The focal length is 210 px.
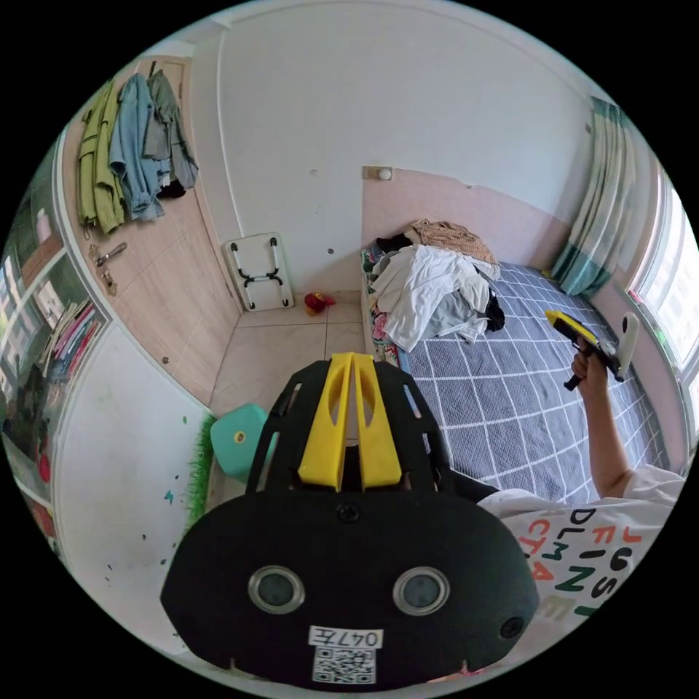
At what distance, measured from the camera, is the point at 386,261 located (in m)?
1.01

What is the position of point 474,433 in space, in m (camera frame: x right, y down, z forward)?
(0.426, 0.274, 0.605)

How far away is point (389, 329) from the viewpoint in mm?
860

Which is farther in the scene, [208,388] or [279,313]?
[279,313]

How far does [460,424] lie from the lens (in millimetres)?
628

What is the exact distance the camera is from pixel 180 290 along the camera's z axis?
95.6 centimetres

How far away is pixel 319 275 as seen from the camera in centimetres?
162.8

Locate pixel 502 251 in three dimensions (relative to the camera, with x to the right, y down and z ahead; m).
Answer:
(1.336, -0.909, 1.379)

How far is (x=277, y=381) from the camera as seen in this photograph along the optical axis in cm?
133.5

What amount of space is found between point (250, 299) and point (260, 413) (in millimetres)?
1249

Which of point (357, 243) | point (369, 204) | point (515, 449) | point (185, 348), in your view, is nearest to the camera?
point (515, 449)

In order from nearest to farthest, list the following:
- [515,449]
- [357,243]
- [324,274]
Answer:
[515,449]
[357,243]
[324,274]

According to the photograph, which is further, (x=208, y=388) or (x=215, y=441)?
(x=208, y=388)

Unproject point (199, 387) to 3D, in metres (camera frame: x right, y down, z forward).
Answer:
(-1.015, 0.220, 1.126)

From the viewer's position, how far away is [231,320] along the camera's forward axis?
63.73 inches

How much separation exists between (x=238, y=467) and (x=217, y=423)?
25.2 centimetres

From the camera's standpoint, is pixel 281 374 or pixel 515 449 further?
pixel 281 374

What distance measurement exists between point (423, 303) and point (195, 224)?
1.54 metres

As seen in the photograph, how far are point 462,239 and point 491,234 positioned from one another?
509mm

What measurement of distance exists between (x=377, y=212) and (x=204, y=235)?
1270 mm

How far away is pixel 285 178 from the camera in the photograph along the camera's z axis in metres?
1.00

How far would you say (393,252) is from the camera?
1005 millimetres

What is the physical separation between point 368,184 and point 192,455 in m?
1.86
